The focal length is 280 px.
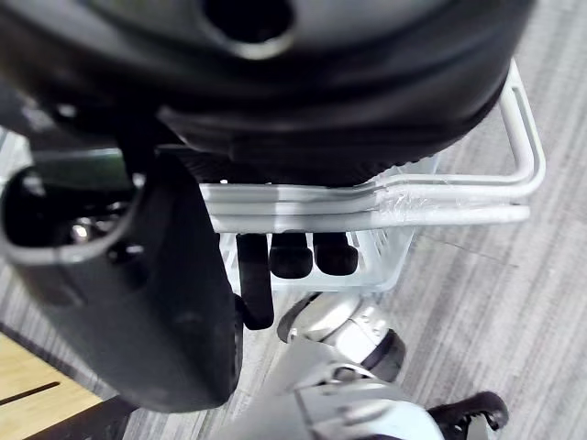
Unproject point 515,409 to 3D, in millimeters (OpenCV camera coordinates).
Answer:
(458, 392, 573)

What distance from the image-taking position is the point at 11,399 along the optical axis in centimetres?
57.0

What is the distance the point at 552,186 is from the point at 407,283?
0.36m

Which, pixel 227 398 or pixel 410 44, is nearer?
pixel 410 44

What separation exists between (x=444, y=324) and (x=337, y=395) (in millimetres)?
543

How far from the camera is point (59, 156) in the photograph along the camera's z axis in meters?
0.05

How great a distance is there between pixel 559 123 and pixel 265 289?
2.502 feet

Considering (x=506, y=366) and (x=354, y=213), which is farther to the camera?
(x=506, y=366)

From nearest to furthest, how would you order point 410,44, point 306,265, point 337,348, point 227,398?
point 410,44, point 227,398, point 306,265, point 337,348

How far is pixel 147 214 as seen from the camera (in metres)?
0.05

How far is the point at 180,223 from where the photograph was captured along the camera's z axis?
0.182 feet

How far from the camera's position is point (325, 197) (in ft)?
0.31

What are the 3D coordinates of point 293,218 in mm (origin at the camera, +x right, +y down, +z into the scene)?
(-2, -2, 96)

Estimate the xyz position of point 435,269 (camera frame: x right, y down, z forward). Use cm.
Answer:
(31.0, 10.4, 62.6)

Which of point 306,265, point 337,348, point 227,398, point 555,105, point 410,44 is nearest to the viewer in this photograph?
point 410,44

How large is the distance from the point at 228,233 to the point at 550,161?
2.437 feet

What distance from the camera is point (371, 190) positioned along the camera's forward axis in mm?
95

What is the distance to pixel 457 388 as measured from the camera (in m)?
0.60

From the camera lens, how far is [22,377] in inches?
24.56

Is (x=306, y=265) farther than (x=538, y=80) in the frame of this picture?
No

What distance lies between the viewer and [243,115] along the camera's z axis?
5.1 cm

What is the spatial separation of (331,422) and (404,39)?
18.7cm

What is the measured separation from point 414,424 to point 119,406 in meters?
0.80
